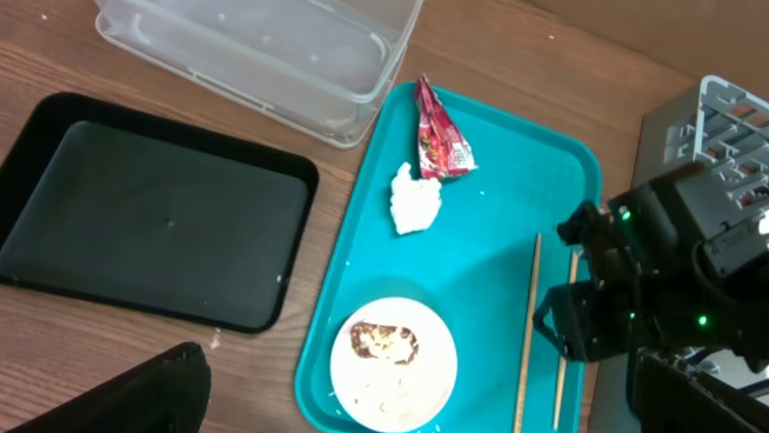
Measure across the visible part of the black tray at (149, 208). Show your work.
Actual size: about 18.9 cm
Opposite edges: (121, 305), (167, 119)
Size in the image = sqrt((167 - 121)^2 + (305 - 119)^2) = 192 px
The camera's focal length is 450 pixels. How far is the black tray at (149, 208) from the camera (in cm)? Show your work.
Depth = focal length * actual size / size in the image = 450 * 18.9 / 192 = 44.3 cm
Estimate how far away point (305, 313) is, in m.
0.457
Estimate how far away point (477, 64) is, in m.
0.624
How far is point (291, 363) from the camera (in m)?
0.438
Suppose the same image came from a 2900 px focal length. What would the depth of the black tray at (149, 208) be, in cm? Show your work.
Depth = focal length * actual size / size in the image = 2900 * 18.9 / 192 = 285.5 cm
